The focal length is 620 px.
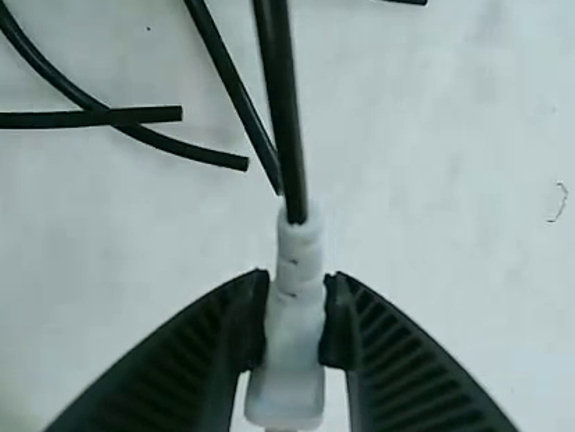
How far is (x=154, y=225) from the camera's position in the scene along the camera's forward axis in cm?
20.1

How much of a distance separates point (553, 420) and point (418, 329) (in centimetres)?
16.0

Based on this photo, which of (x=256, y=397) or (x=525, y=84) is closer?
(x=256, y=397)

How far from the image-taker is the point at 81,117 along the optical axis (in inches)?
7.16

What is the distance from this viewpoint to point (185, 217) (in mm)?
201

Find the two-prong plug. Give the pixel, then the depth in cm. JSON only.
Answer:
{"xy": [286, 368], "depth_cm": 12.6}

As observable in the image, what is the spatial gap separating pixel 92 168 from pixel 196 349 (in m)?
0.104

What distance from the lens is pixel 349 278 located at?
0.433 feet

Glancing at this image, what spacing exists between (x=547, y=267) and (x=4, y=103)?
18.2 cm

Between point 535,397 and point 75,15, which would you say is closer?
point 75,15

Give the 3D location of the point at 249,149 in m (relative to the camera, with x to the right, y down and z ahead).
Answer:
(-0.012, -0.021, 0.195)

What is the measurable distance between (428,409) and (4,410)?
177 mm

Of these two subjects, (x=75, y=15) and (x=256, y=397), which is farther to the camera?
(x=75, y=15)

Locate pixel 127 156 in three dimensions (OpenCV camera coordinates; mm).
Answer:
(-48, -18, 193)

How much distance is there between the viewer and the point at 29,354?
0.213 m

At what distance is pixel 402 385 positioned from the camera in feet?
0.318

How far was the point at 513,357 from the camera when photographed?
8.93 inches

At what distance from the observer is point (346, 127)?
194mm
